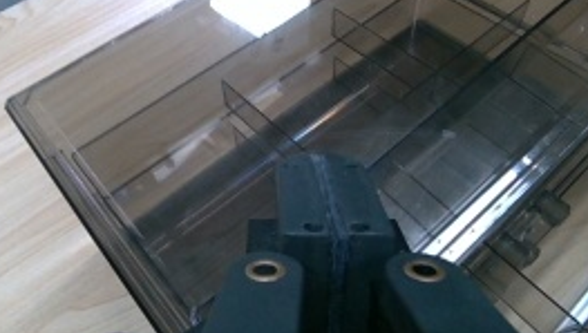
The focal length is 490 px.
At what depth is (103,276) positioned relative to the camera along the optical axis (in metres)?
0.225

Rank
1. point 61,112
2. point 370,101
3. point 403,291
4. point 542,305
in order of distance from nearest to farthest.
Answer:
point 403,291 → point 61,112 → point 542,305 → point 370,101

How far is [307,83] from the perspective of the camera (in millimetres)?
264

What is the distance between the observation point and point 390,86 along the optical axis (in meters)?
0.274

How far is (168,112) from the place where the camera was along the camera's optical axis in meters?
0.206

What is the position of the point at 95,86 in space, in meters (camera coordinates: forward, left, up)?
(0.170, 0.071, 0.029)

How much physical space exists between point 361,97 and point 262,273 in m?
0.207

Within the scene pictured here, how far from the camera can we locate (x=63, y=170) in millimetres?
136

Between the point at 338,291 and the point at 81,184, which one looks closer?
the point at 338,291

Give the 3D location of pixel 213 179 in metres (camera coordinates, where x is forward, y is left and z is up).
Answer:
(0.238, 0.040, -0.007)

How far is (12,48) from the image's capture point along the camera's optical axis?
318 mm

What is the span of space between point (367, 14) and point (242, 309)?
23.1 cm

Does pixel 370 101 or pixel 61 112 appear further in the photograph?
pixel 370 101

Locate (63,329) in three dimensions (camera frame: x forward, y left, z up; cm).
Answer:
(21.1, 10.3, -7.3)

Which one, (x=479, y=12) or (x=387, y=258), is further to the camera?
(x=479, y=12)

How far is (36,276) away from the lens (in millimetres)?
226

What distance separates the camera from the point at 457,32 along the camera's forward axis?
288 millimetres

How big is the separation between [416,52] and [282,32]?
3.93 inches

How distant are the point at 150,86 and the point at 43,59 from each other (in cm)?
16.8

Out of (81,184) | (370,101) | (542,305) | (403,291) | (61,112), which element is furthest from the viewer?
(370,101)

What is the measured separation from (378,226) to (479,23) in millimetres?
226

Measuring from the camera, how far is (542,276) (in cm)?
22.3

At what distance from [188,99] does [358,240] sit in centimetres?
14.6
